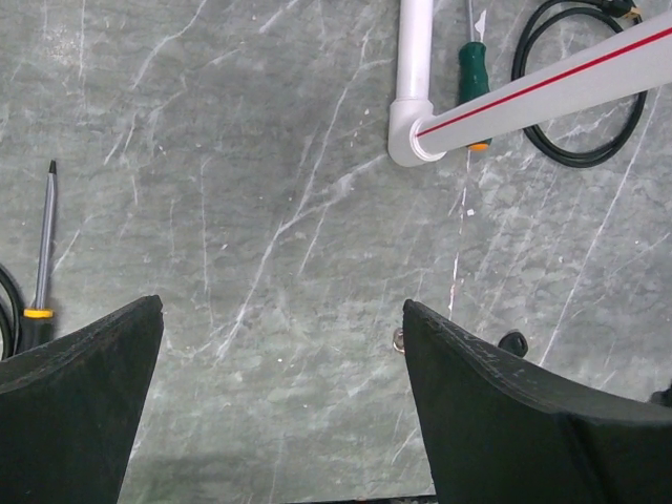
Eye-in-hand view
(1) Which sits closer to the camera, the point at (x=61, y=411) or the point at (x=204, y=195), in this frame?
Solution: That's the point at (x=61, y=411).
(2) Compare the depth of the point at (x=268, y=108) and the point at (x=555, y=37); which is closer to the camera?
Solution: The point at (x=268, y=108), it seems.
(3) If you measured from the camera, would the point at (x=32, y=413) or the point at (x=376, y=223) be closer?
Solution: The point at (x=32, y=413).
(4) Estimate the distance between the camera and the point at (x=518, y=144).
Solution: About 424 mm from the camera.
